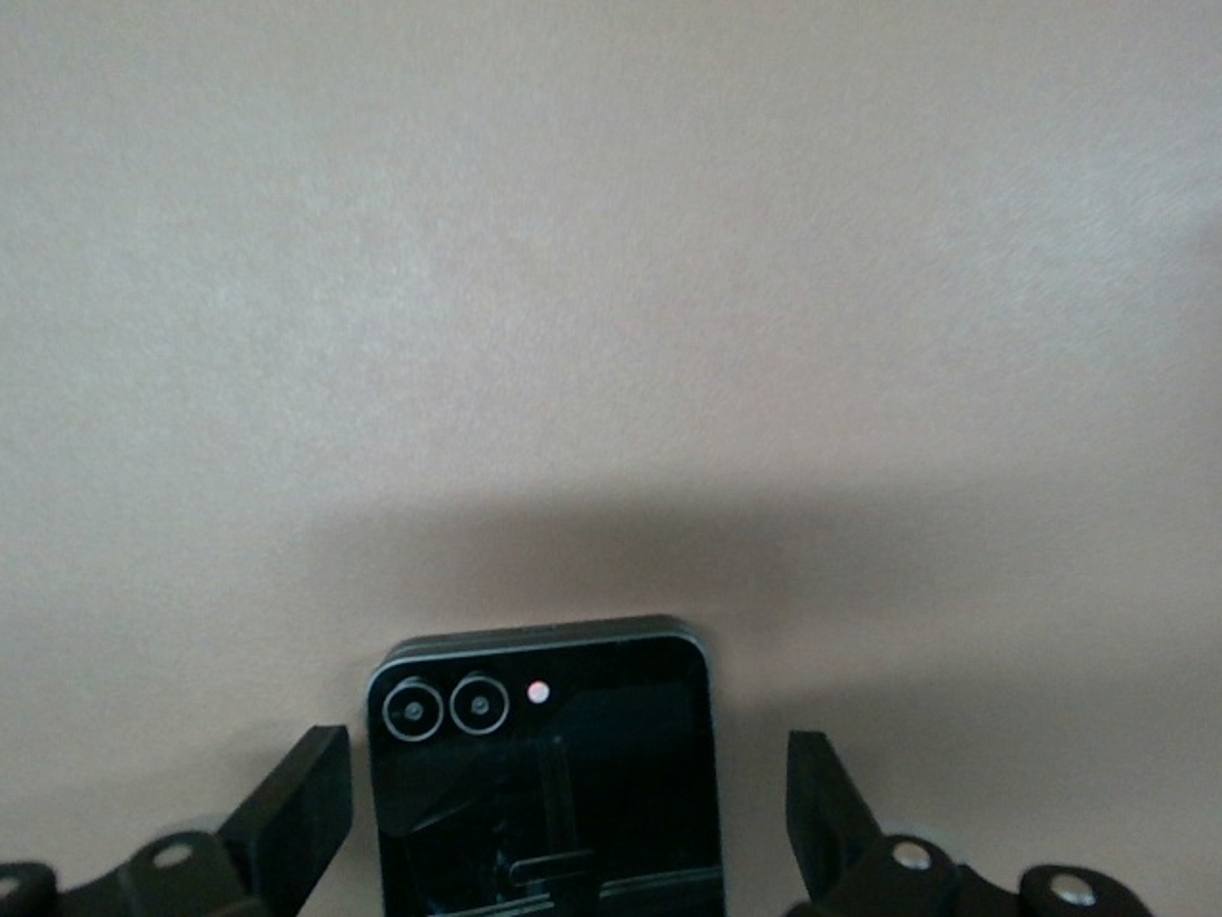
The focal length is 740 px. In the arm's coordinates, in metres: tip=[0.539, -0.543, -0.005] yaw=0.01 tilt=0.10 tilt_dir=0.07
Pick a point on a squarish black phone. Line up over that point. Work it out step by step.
Squarish black phone: pixel (548, 774)
Spot straight below the gripper: (570, 746)
Offset right in the image ~ -0.005 m
Offset up in the image ~ 0.002 m
Image right, in the arm's axes = (cos(yaw), sin(yaw)) = (cos(0.01), sin(0.01)) = (1.000, 0.010)
Image up, in the arm's axes = (-sin(yaw), cos(yaw)) = (-0.010, 1.000)
Move = offset right * image right + offset up * image up = -0.005 * (1.000, 0.010) + 0.002 * (-0.010, 1.000) = (-0.005, 0.002) m
Target = tip + move = (0.539, -0.543) + (-0.005, 0.002) = (0.534, -0.541) m
Distance to move = sqrt((-0.005)**2 + 0.002**2) = 0.005 m
Already lined up (within 0.02 m)? 0.005 < 0.02, so yes
